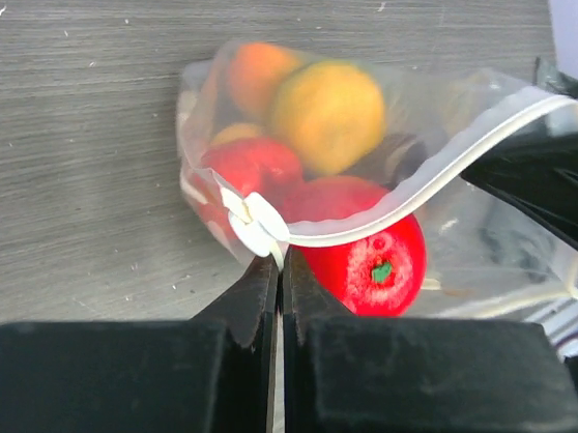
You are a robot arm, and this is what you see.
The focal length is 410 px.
In this image, the depth of the point at (393, 34) is roughly 42.4 cm.
Of the point at (414, 415) and the point at (559, 1), the one farther from the camera is the point at (559, 1).
From the point at (559, 1) to the point at (183, 122) it is 60.0 cm.
The picture puts the point at (112, 87) at a depth of 28.8 cm.
